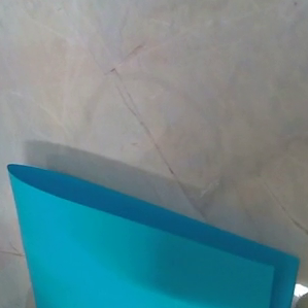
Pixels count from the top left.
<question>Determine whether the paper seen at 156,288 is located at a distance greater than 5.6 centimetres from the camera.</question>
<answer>Yes.</answer>
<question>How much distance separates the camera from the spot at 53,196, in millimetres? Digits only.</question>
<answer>123</answer>
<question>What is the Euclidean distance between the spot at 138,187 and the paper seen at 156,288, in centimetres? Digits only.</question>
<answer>2.8</answer>
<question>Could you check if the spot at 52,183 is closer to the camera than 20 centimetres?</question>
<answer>Yes.</answer>
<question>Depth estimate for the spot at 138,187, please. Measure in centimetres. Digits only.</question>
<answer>11.0</answer>
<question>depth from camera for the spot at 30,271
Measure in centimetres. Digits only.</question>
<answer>14.6</answer>
